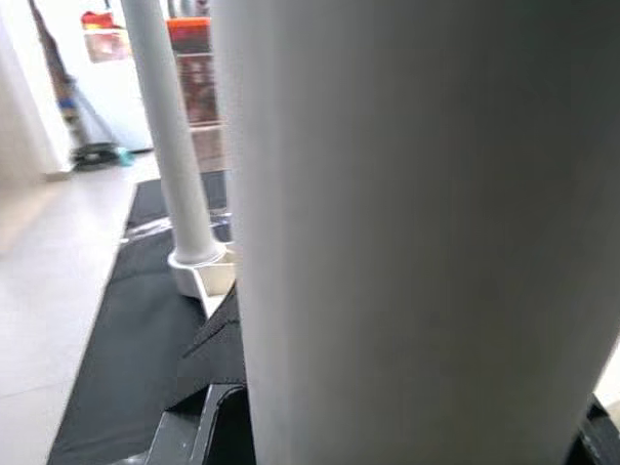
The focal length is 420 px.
- Say the depth of the leaning leg at (411, 241). Give it in millimeters. Answer in a sentence.
- The camera is separated from the leaning leg at (411, 241) by 48 mm.
- farther from camera: the surface at (91, 423) or the surface at (137, 346)? Answer in a sentence.
- Of the surface at (91, 423) and the surface at (137, 346), the more remote from the camera is the surface at (137, 346).
- Is the surface at (618, 452) or the surface at (89, 389) the nearer one? Answer in a sentence.
- In this photo, of the surface at (618, 452) and the surface at (89, 389), the one closer to the camera is the surface at (618, 452).
- depth of the surface at (363, 444)
Give it in millimeters. Answer in a sentence.
- The distance between the camera and the surface at (363, 444) comes out to 59 mm.
